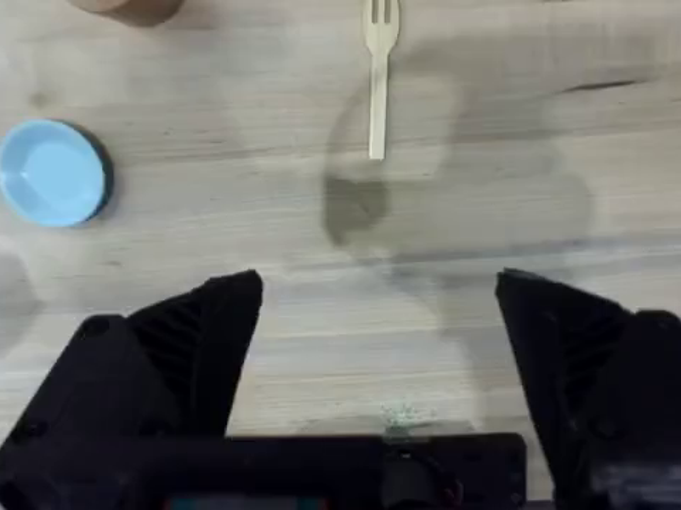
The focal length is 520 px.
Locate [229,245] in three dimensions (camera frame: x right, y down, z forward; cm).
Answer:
(-8.6, -0.7, 40.9)

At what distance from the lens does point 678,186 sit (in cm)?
36.6

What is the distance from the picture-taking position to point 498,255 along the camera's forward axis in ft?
1.29

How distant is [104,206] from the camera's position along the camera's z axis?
408 mm

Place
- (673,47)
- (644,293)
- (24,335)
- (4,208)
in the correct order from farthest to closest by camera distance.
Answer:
(24,335) → (4,208) → (644,293) → (673,47)

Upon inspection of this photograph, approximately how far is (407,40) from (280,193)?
0.471 feet

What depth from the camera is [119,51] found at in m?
0.38

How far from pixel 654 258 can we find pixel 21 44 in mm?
492

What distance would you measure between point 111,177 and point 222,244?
95 millimetres

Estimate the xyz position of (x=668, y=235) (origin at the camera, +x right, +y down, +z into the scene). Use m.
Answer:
(0.248, -0.014, 0.376)

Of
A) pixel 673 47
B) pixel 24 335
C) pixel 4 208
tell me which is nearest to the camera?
pixel 673 47

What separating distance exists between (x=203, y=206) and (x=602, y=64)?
0.31 metres

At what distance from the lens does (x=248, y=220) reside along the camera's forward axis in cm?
40.3

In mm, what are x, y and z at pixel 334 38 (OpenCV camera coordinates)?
(-4, -152, 363)

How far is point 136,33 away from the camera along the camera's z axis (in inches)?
14.74

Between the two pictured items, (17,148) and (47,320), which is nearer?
(17,148)

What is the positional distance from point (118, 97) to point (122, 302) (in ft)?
0.53

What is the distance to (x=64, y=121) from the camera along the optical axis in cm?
39.6

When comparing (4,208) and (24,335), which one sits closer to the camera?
(4,208)

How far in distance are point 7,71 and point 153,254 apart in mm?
165

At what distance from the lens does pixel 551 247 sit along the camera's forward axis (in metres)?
0.39

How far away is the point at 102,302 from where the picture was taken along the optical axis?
432mm

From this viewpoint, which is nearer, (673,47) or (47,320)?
(673,47)
